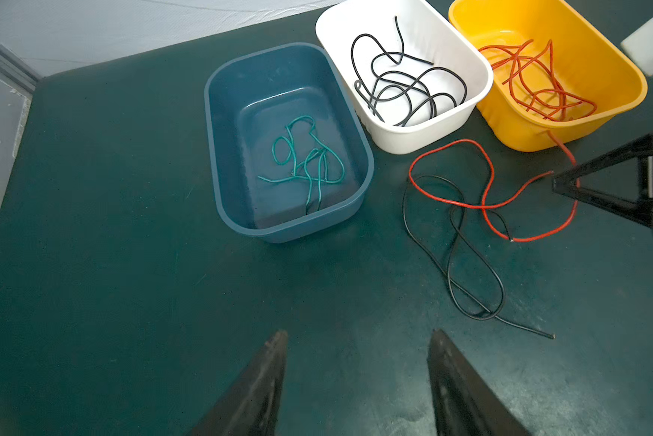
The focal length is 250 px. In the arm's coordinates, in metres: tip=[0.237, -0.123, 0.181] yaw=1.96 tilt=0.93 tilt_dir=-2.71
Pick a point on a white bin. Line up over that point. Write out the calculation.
White bin: pixel (435, 43)
Where the gripper would land: (359, 342)
Error right in the image ≈ 0.118 m
Error up in the image ≈ 0.362 m
Image right, in the arm's axes = (cos(yaw), sin(yaw)) = (cos(1.96), sin(1.96)) = (-0.379, 0.925)
Image up, in the arm's axes = (-sin(yaw), cos(yaw)) = (-0.925, -0.379)
Move = error right · image right + error up · image up = 0.118 · (-0.379, 0.925) + 0.362 · (-0.925, -0.379) = (-0.380, -0.028) m
Target = tip + move = (0.237, -0.123) + (-0.380, -0.028) = (-0.143, -0.151) m
Distance to move = √((-0.380)² + (-0.028)²) = 0.381 m
Lined up already (within 0.02 m)? 0.381 ≥ 0.02, so no
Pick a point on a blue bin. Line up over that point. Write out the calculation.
Blue bin: pixel (275, 85)
Where the gripper would land: (359, 342)
Error right in the image ≈ -0.119 m
Error up in the image ≈ 0.318 m
Image right, in the arm's axes = (cos(yaw), sin(yaw)) = (cos(1.96), sin(1.96)) = (-0.379, 0.925)
Image up, in the arm's axes = (-sin(yaw), cos(yaw)) = (-0.925, -0.379)
Move = error right · image right + error up · image up = -0.119 · (-0.379, 0.925) + 0.318 · (-0.925, -0.379) = (-0.249, -0.231) m
Target = tip + move = (0.237, -0.123) + (-0.249, -0.231) = (-0.012, -0.354) m
Distance to move = √((-0.249)² + (-0.231)²) = 0.340 m
Lined up already (within 0.02 m)? 0.340 ≥ 0.02, so no
